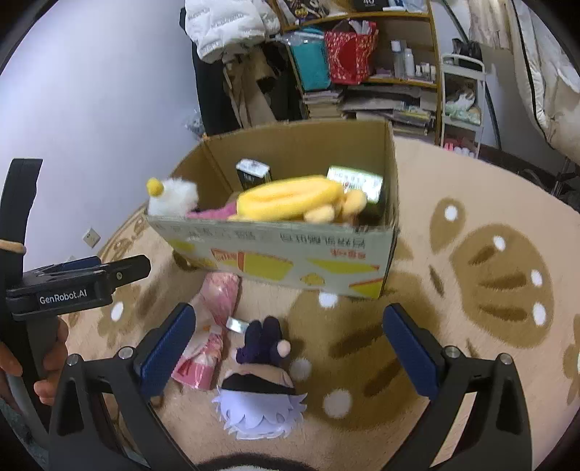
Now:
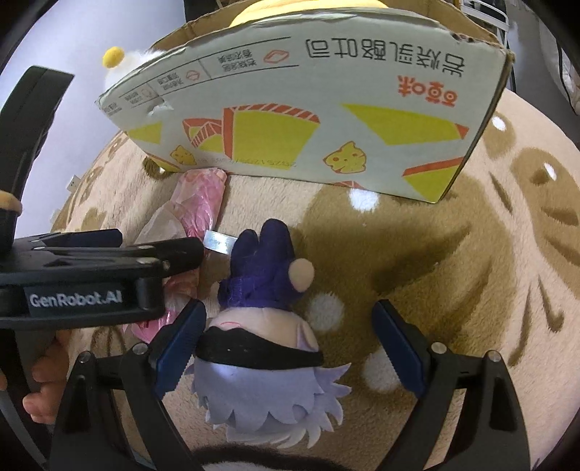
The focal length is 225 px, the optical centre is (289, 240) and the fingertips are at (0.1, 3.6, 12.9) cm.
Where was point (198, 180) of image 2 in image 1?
[220, 284]
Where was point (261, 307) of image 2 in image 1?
[261, 364]
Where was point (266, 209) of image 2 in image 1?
[266, 304]
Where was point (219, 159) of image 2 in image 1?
[234, 270]
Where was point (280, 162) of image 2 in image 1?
[273, 277]
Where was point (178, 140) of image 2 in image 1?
[206, 255]
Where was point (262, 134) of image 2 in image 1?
[261, 265]
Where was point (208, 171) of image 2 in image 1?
[227, 277]
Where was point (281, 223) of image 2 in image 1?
[274, 318]
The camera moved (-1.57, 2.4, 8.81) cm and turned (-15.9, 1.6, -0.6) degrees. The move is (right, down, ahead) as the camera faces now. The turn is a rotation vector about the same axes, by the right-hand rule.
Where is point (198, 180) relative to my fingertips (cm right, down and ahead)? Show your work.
Match in image 1: (220, 284)
Lens distortion: too large to triangulate
Estimated depth ≈ 14.6 cm
Right of the camera ≈ -6.4 cm
Down from the camera ≈ -4.2 cm
Offset = (right, down, depth) - fingertips = (-6.4, -4.2, 14.6) - (0.1, 3.6, 12.9) = (-6.5, -7.8, 1.7) cm
Between the fingers? no
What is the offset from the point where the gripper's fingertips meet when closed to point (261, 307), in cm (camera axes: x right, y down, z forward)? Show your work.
Match in image 1: (261, 364)
Lens distortion: too large to triangulate
Estimated depth ≈ 9.1 cm
Right of the camera = (x - centre x) · depth / focal length = (261 - 289) · 9.1 / 225 = -1.1 cm
Down from the camera = (y - centre y) · depth / focal length = (307 - 240) · 9.1 / 225 = 2.7 cm
Offset = (right, down, depth) - fingertips = (-1.1, 2.7, 9.1) - (0.1, 3.6, 12.9) = (-1.2, -0.9, -3.8) cm
Between the fingers? maybe
